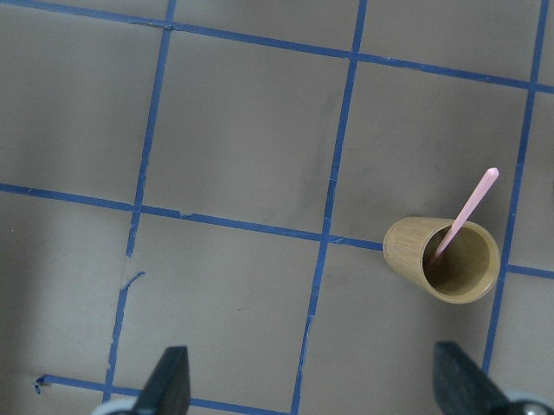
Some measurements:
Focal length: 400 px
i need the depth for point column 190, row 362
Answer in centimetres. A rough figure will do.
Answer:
I'd say 52 centimetres.
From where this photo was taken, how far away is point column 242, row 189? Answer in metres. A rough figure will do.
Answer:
It's 0.52 metres away.
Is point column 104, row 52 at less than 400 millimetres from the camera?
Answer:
No
